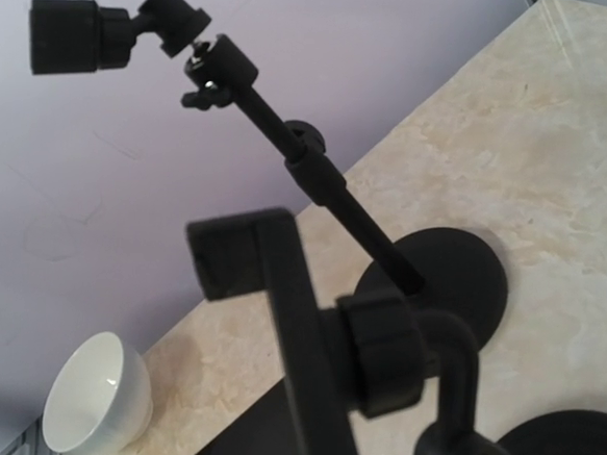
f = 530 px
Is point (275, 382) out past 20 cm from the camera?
Yes.
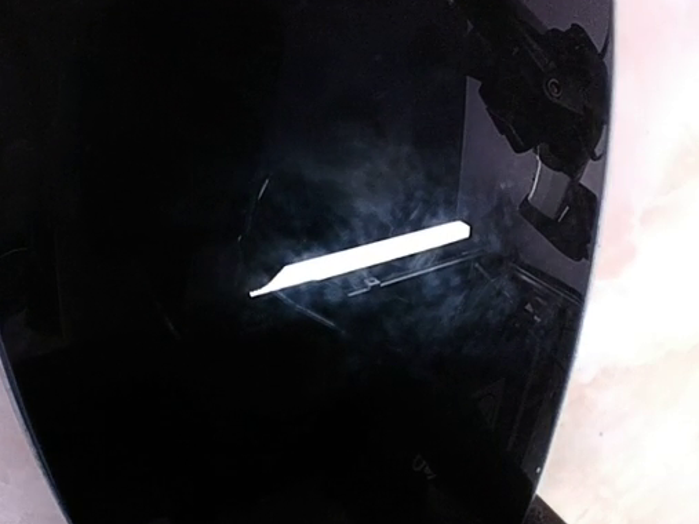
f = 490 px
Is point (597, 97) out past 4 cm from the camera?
Yes.
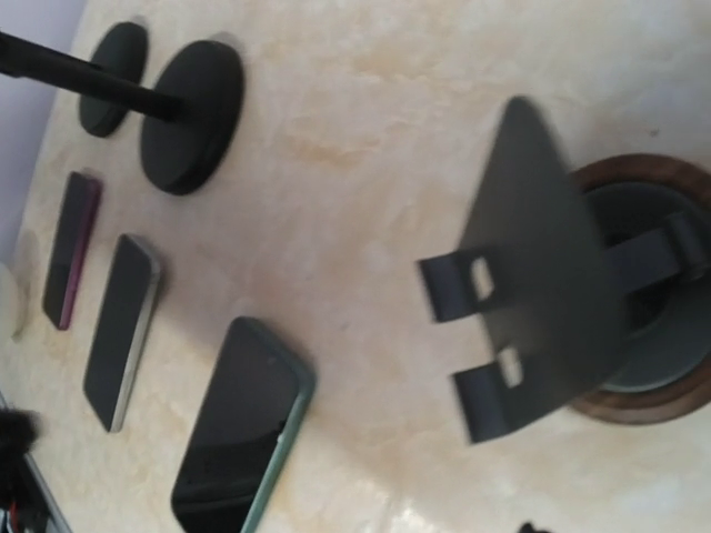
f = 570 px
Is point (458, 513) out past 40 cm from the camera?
No.
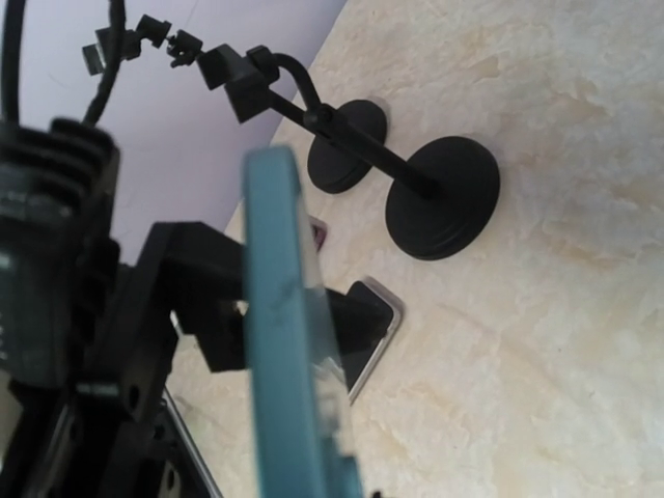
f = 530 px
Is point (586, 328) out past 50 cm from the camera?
No.
